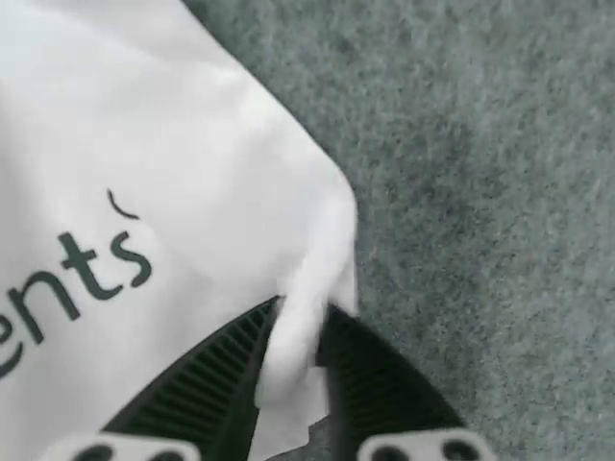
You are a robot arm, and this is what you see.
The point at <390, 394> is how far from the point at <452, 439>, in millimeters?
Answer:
17 millimeters.
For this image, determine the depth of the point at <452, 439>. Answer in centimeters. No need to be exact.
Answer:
8 centimeters.
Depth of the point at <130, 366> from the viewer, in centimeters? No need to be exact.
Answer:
11 centimeters.
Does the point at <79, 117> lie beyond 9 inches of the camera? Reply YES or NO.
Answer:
NO.
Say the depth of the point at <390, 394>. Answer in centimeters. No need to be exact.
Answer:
9 centimeters.
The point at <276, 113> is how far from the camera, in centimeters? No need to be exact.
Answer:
11 centimeters.
